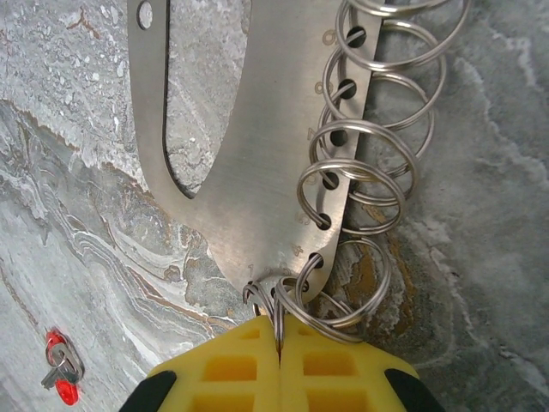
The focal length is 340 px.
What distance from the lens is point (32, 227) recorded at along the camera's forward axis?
0.183 metres

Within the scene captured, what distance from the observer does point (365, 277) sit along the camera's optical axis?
0.265ft

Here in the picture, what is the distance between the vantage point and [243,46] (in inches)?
3.38

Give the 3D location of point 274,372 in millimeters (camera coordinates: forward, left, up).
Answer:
(63, 0, -32)

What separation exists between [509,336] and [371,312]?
0.027 metres

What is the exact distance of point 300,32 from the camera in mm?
76

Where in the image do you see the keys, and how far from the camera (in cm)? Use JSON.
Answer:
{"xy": [60, 374], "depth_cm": 19.4}

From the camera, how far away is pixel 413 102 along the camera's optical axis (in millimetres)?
67

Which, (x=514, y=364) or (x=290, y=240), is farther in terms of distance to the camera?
(x=290, y=240)

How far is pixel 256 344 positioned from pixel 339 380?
0.021 m

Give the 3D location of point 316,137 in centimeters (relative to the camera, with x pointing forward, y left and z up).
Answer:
(7.3, -0.9, 1.5)

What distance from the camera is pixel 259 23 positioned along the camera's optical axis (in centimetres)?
8.2

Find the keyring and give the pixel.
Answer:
(249, 171)

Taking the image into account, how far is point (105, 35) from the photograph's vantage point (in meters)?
0.115

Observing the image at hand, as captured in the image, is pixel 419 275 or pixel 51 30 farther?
pixel 51 30

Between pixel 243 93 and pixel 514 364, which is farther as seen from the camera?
pixel 243 93

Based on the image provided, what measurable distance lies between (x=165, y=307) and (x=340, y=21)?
0.371 ft

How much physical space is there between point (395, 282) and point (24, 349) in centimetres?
27.2

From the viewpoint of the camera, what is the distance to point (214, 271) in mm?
110
